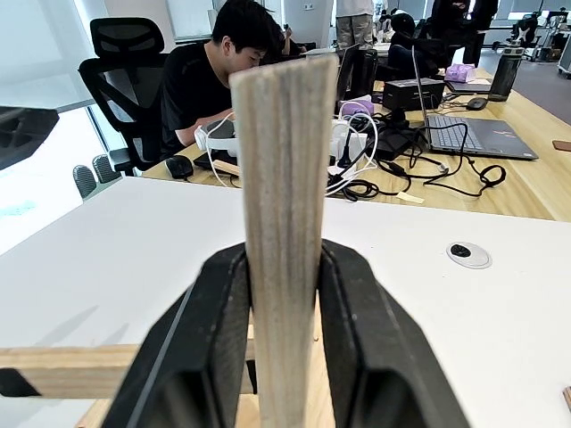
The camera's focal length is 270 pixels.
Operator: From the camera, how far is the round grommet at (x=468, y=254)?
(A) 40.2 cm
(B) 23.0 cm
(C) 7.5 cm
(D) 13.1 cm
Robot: (A)
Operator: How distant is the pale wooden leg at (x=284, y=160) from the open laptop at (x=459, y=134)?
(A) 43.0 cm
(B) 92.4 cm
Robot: (B)
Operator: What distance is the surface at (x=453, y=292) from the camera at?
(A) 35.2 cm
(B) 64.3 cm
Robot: (A)
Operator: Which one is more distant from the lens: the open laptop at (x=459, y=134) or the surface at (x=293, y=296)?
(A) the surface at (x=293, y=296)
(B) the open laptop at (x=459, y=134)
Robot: (B)
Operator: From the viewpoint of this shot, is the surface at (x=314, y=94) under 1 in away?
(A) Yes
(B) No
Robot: (B)
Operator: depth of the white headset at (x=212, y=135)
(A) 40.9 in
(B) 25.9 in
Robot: (B)
